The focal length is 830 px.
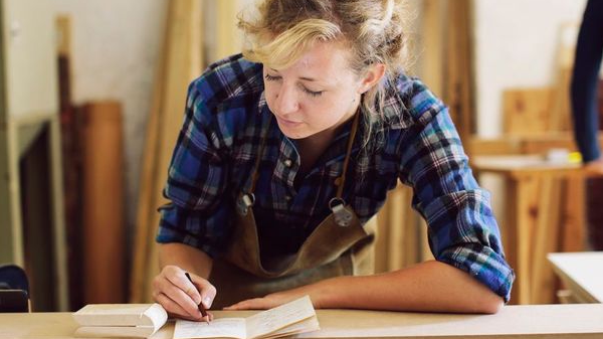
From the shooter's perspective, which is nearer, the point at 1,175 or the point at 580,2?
the point at 1,175

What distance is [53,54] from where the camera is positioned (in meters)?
4.18

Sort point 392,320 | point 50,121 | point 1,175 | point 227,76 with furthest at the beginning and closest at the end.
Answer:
1. point 50,121
2. point 1,175
3. point 227,76
4. point 392,320

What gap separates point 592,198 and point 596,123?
3.39ft

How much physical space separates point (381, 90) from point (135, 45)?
3044 mm

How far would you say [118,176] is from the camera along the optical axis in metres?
4.63

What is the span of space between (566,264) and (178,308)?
1.21 m

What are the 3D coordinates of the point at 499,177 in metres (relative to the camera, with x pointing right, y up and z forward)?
(1.07, -0.04, 4.46)

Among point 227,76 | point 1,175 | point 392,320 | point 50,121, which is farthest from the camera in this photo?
point 50,121

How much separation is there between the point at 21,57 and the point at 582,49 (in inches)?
96.9

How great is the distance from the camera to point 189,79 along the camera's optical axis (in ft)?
14.5

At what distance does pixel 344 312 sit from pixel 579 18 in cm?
322

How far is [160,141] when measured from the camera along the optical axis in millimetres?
4511

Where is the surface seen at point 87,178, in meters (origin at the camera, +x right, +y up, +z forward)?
(-1.18, -0.05, 4.62)

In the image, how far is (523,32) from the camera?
14.5ft

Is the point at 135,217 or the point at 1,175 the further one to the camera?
the point at 135,217

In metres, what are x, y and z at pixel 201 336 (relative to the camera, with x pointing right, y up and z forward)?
(-0.18, -0.31, 1.54)

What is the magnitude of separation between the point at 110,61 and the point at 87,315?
333 cm

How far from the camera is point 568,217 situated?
13.5 ft

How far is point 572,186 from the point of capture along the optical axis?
162 inches

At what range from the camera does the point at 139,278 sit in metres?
4.50

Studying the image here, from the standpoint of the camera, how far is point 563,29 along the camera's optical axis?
4.40m
